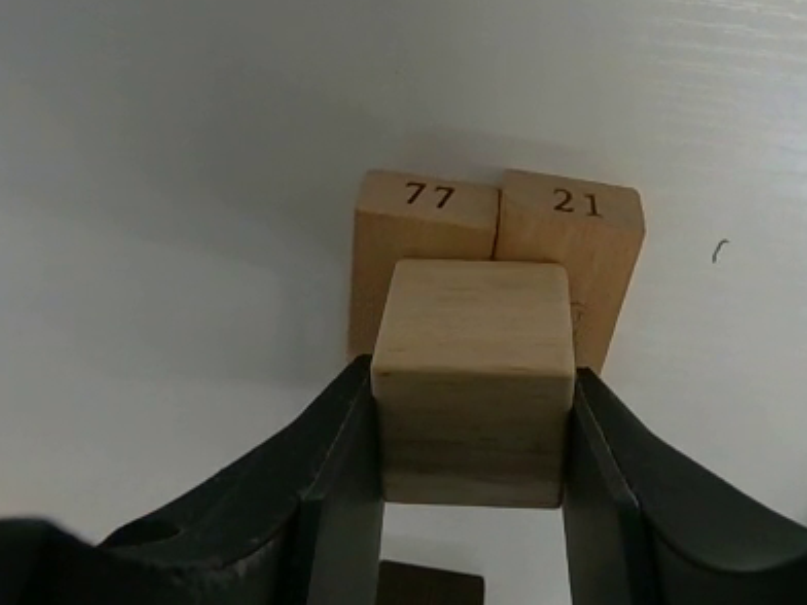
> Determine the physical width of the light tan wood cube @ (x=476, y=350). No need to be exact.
3 cm
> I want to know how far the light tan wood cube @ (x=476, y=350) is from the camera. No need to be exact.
12 cm
